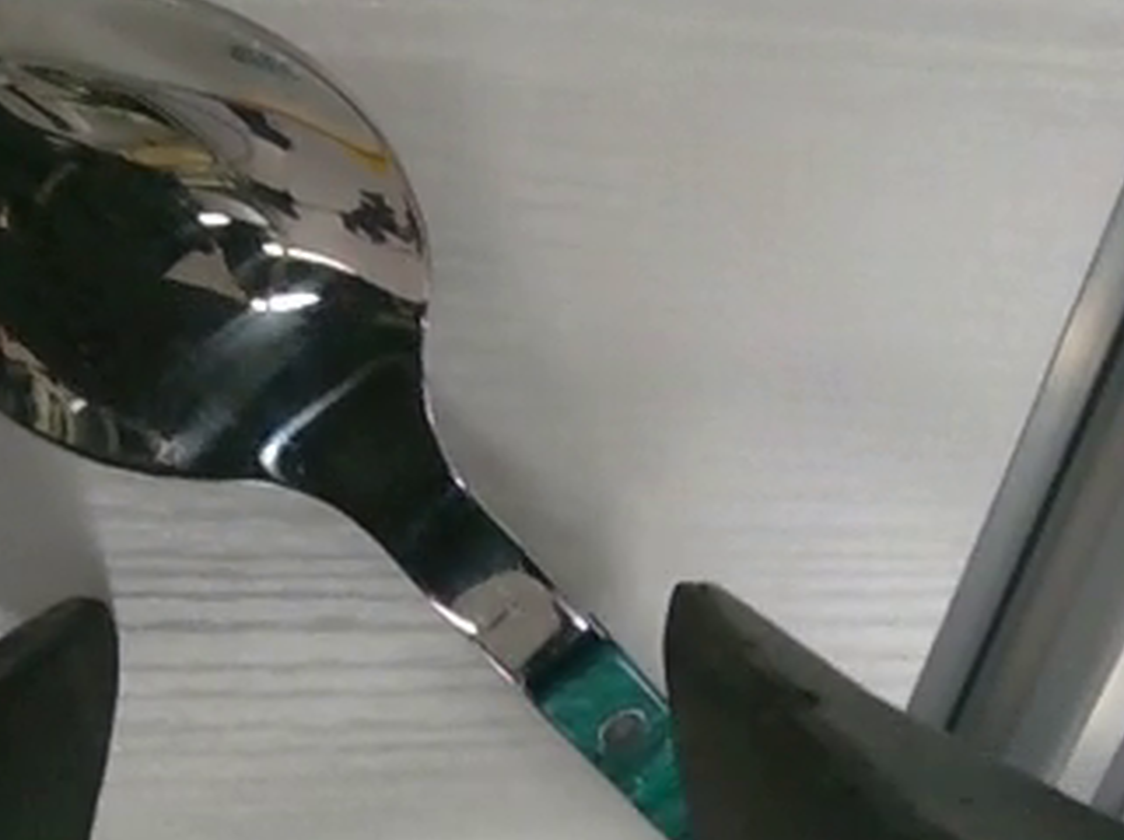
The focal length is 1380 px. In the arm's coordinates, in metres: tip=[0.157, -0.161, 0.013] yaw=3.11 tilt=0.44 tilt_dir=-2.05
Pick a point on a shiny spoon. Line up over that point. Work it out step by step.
Shiny spoon: pixel (145, 225)
Where the gripper would land: (366, 577)
Error right in the image ≈ -0.022 m
Error up in the image ≈ 0.049 m
Image right, in the arm's axes = (cos(yaw), sin(yaw)) = (cos(3.11), sin(3.11)) = (-1.000, 0.032)
Image up, in the arm's axes = (-sin(yaw), cos(yaw)) = (-0.032, -1.000)
Move = error right * image right + error up * image up = -0.022 * (-1.000, 0.032) + 0.049 * (-0.032, -1.000) = (0.020, -0.050) m
Target = tip + move = (0.157, -0.161) + (0.020, -0.050) = (0.177, -0.211) m
Length of the move = sqrt(0.020^2 + (-0.050)^2) = 0.054 m
Lined up before moving (within 0.02 m)? 0.054 >= 0.02, so no
